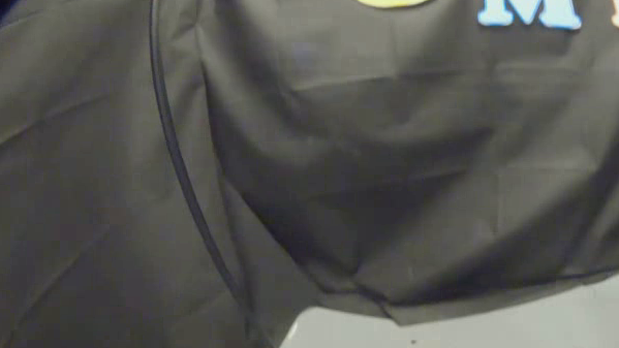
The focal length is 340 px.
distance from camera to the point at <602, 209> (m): 0.874
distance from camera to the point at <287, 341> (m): 1.248
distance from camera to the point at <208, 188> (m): 1.140
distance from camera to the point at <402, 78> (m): 0.924
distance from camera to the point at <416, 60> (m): 0.894
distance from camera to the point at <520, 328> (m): 0.927
